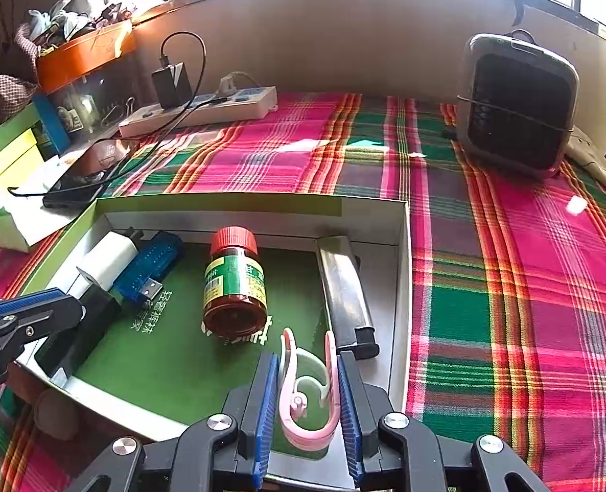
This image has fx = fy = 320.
Prompt: Compute the depth of point 88,290 in camera coordinates. [meters] Round it. Number only.
Response: 0.16

Prompt: What's the distance to point 415,394 from the camera position? [meters] Round it. Number only.
Response: 0.13

Prompt: Estimate the camera's range to the pink clip located at 305,438. [meters] Round it. Number only.
Response: 0.09

Prompt: What distance is point 84,91 from the camera at? [meters] Round it. Number only.
Response: 0.44

Prompt: depth check: point 391,84 vs point 178,399, which is farther
Response: point 391,84

Prompt: Point 166,144 or point 505,313, which one's closer?
Response: point 505,313

Prompt: How far do you reckon point 391,84 is from point 166,144? [meters] Round it. Number only.
Response: 0.34

